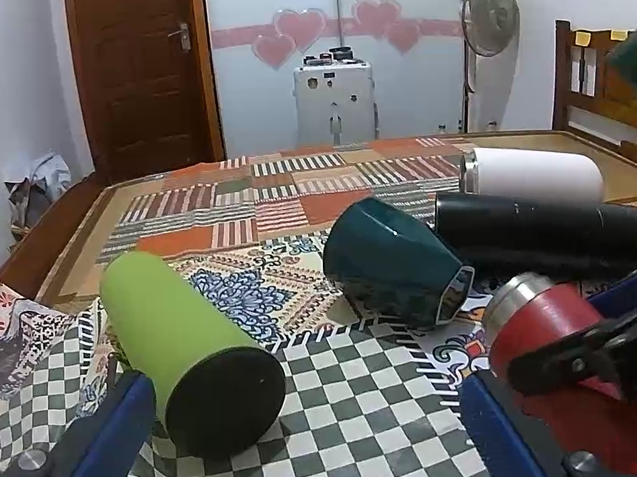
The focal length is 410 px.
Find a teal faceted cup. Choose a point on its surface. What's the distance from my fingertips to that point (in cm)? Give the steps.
Where the fingertips would meet: pixel (308, 368), depth: about 13.1 cm
Teal faceted cup: pixel (396, 266), depth: about 25.2 cm
Ahead = object depth - fingertip depth = 25.2 - 13.1 = 12.1 cm
Right of the fingertips: about 5.4 cm
Down from the fingertips: about -3.2 cm
Straight-line distance = sqrt(ahead^2 + right^2 + down^2) = sqrt(12.1^2 + 5.4^2 + (-3.2)^2) = 13.6 cm
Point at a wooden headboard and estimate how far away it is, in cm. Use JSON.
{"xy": [627, 104], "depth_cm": 113.2}
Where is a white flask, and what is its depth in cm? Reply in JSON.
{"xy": [537, 172], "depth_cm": 32.0}
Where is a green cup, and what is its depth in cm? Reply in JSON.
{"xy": [188, 347], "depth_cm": 18.0}
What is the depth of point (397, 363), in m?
0.244
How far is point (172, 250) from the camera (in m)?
0.831
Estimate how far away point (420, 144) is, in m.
1.392
